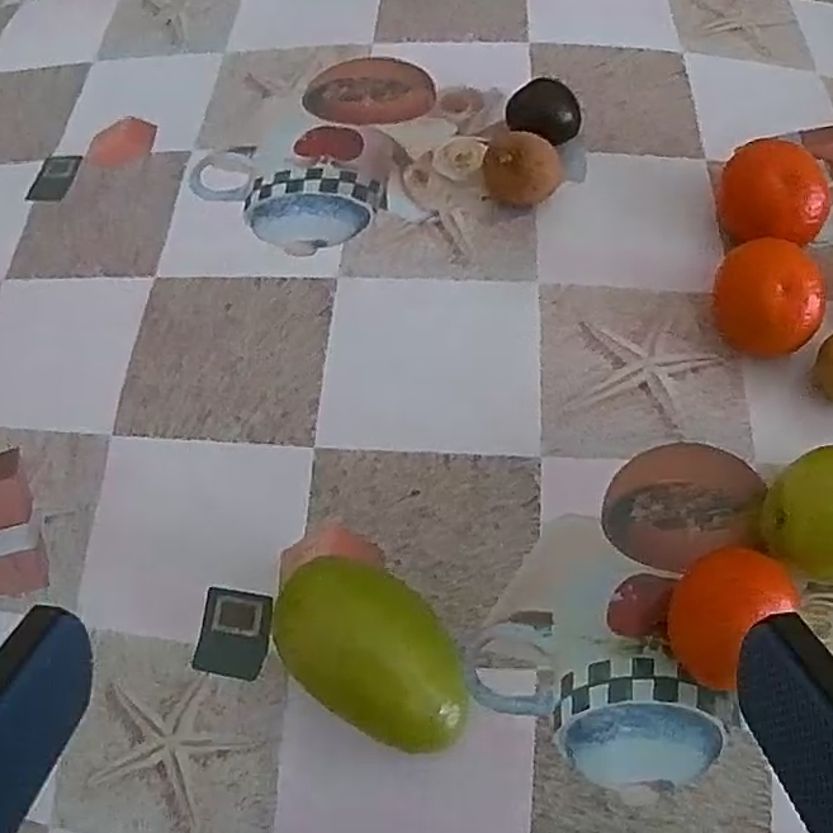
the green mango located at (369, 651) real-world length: 5.5 cm
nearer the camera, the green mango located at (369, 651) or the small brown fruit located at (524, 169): the green mango
